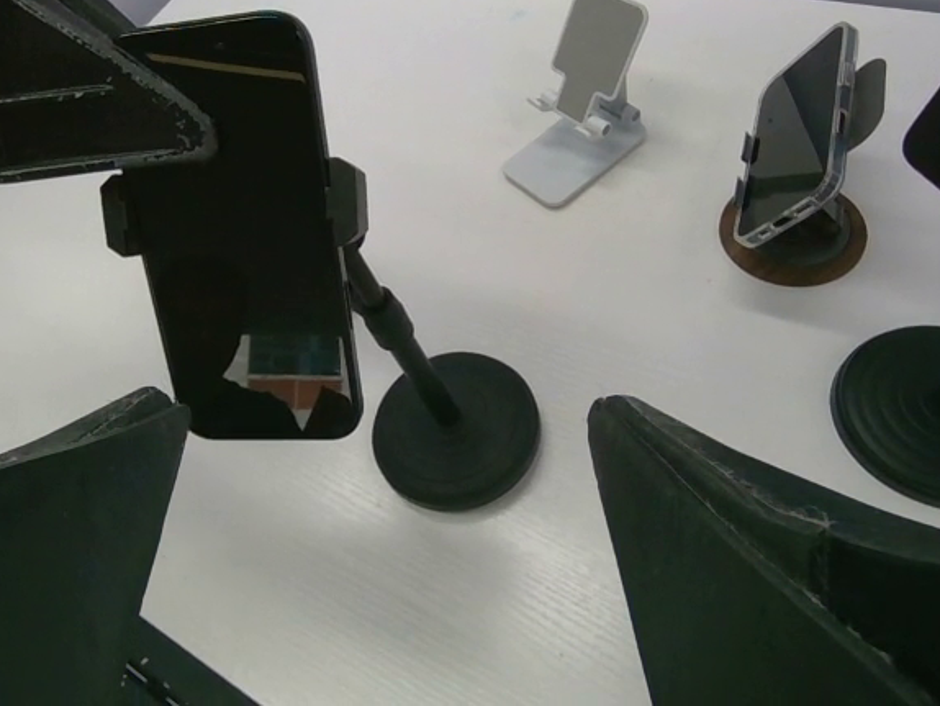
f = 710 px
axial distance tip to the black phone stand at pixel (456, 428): 6 inches
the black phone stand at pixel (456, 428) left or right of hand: Right
